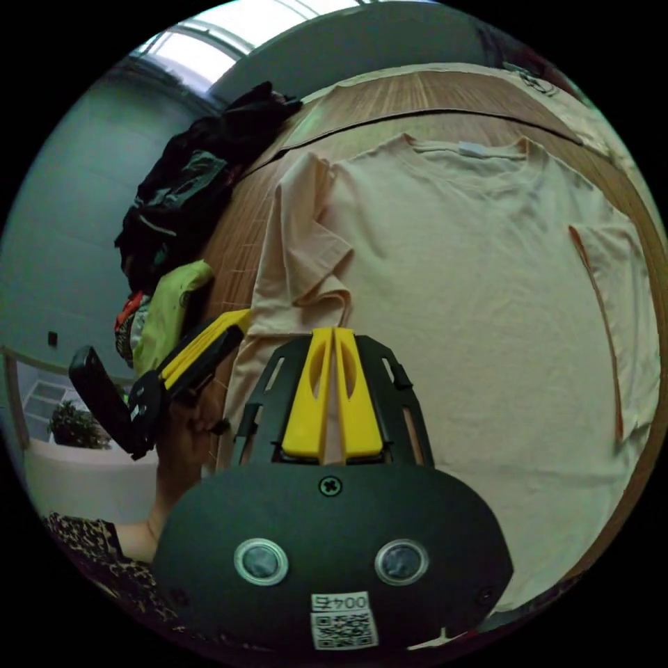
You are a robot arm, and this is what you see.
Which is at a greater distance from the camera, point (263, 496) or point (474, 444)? point (474, 444)
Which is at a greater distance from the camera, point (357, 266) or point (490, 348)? point (357, 266)
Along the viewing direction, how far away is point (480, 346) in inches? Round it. roughly 5 inches
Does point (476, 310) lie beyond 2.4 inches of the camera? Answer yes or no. yes
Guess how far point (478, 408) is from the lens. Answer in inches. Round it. roughly 4 inches
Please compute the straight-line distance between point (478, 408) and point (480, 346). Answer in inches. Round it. roughly 2 inches
